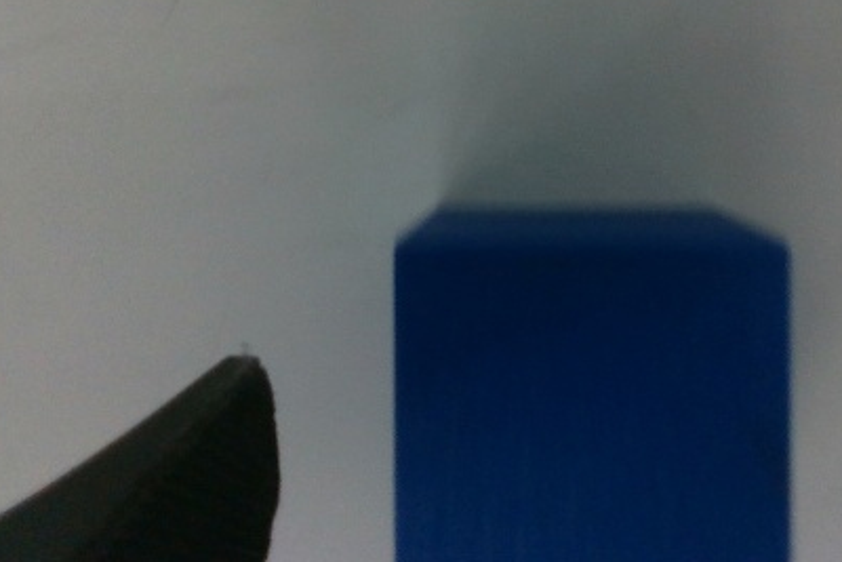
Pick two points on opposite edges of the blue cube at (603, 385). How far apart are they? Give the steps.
Real size ≈ 4.8 cm
Edges: (394, 385), (790, 385)
Size in pixels = 790 − 394 = 396 px
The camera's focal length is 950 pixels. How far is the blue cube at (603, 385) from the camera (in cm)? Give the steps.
Distance = focal length × real size ÷ size in pixels = 950 × 4.8 ÷ 396 = 11.5 cm
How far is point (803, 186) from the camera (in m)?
0.161
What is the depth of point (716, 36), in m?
0.161
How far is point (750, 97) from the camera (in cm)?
16.1
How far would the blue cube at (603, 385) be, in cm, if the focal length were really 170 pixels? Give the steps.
Distance = focal length × real size ÷ size in pixels = 170 × 4.8 ÷ 396 = 2.1 cm
